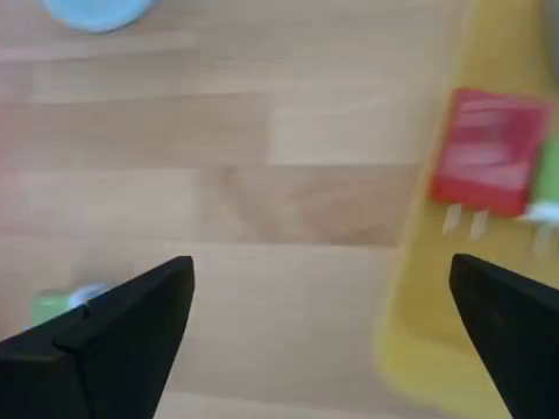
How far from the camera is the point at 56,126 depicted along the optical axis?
0.887ft

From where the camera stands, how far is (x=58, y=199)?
0.265m

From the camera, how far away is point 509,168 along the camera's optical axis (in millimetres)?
172

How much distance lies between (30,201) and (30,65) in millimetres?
100

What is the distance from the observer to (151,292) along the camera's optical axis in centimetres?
8.2

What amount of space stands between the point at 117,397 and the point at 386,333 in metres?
0.168

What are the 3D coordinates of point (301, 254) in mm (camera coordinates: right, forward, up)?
(13, 223, -27)

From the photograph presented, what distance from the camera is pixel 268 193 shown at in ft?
0.755

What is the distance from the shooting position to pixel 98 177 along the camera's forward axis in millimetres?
259

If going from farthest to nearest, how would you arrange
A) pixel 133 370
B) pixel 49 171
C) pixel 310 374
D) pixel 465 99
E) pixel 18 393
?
pixel 49 171 > pixel 310 374 > pixel 465 99 > pixel 133 370 > pixel 18 393

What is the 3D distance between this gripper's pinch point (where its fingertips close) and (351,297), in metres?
0.113

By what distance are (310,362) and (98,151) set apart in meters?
0.196

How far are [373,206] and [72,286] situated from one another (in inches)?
8.06

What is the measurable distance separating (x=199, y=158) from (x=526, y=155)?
18.2 cm

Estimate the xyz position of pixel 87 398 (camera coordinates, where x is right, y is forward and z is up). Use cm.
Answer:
(-3.1, 6.2, -3.1)

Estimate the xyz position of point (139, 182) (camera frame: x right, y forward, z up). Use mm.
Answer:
(-92, 252, 18)

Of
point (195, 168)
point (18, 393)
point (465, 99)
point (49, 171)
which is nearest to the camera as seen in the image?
point (18, 393)

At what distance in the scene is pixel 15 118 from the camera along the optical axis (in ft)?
0.916

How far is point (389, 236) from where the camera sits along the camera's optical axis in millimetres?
212

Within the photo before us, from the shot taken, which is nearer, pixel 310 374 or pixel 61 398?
pixel 61 398

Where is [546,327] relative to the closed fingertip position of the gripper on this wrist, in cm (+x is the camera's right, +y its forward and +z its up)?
(3.6, -3.9, -0.4)

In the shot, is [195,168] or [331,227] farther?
[195,168]

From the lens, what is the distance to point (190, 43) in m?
0.251

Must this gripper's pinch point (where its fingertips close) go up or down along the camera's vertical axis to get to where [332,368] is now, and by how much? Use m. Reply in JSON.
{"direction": "down", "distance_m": 0.072}

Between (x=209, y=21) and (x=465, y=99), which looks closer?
(x=465, y=99)

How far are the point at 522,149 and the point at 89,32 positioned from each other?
285mm

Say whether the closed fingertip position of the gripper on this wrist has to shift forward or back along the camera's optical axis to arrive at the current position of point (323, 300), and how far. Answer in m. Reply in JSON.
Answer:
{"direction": "forward", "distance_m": 0.109}
